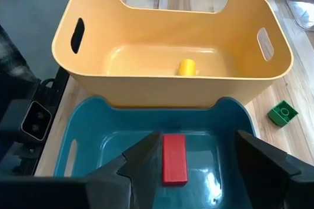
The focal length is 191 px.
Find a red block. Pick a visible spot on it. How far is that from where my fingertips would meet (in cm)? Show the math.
Where the fingertips would meet: pixel (198, 138), depth ≈ 10.9 cm
Red block: pixel (174, 158), depth ≈ 23.9 cm
Forward = object depth - fingertip depth = 23.9 - 10.9 = 13.0 cm
Right of the fingertips ≈ -1.7 cm
Down from the fingertips ≈ 4.8 cm
Distance = √(forward² + right² + down²) = √(13.0² + (-1.7)² + 4.8²) = 14.0 cm
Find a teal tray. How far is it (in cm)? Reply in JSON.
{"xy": [85, 141], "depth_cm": 22.5}
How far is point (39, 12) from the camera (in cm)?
40.1
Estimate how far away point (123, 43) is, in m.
0.35
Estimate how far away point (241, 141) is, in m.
0.10
